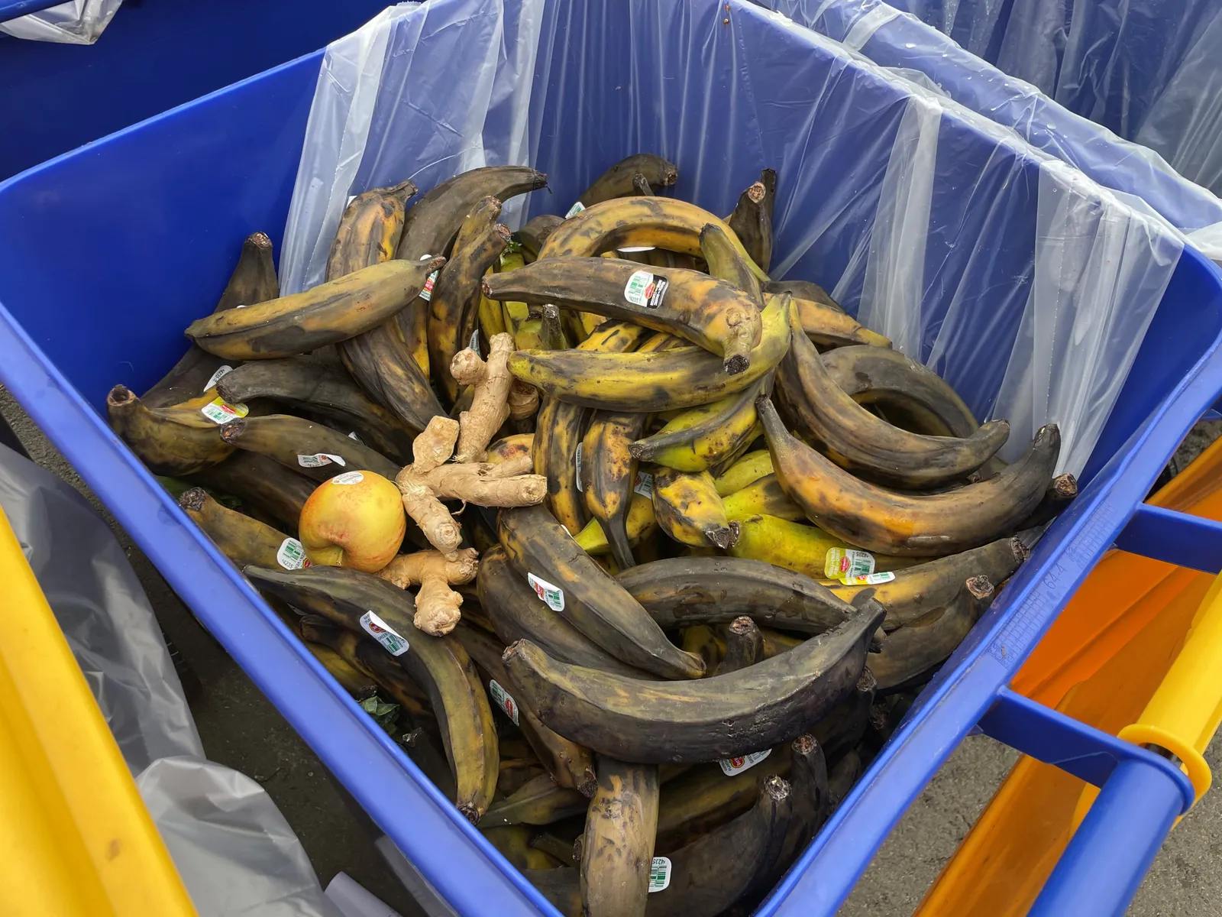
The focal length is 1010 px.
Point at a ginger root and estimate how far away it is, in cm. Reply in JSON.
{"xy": [458, 484], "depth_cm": 79.9}
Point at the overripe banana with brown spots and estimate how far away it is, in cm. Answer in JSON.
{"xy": [696, 703], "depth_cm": 66.0}
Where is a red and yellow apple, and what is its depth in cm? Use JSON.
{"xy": [353, 523], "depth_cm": 77.0}
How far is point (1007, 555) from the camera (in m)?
0.78
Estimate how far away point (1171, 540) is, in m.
0.72
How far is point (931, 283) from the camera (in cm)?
100.4
